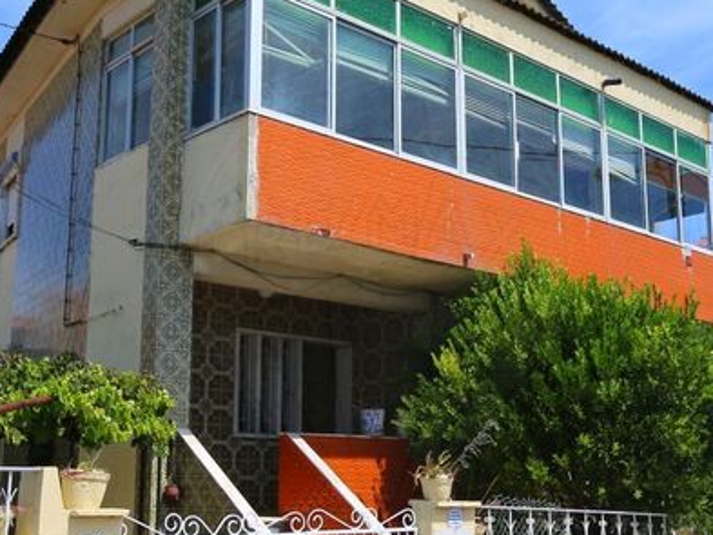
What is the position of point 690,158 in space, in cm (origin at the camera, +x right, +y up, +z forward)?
(545, 177, 1654)

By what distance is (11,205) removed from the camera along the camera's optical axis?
16614mm

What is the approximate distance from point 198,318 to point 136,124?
2.46 metres

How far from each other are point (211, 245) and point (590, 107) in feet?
21.7

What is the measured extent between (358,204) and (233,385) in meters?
3.23

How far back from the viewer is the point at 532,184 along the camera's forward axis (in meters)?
13.4

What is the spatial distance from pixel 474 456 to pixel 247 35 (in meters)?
4.88

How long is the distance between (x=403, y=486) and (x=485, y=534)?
11.3ft

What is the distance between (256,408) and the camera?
13.0m

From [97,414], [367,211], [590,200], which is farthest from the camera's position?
[590,200]

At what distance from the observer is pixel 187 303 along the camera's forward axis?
1080 cm

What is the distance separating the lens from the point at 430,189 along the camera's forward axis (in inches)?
464

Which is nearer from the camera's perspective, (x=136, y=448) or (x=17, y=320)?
(x=136, y=448)

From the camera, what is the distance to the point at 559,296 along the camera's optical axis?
422 inches

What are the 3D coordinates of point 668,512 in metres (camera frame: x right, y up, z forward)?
(3.06, -2.40, 9.77)

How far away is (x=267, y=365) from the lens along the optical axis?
1335 centimetres

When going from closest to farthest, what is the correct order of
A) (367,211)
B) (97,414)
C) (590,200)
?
(97,414), (367,211), (590,200)

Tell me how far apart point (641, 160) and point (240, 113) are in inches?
301

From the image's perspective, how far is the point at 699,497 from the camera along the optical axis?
9.71 m

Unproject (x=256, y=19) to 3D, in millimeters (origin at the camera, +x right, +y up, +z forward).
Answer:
(-991, 2472, 10276)

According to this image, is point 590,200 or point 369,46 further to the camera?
point 590,200

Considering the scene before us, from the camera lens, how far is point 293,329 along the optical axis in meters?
13.5

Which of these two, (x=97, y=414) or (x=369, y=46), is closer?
(x=97, y=414)
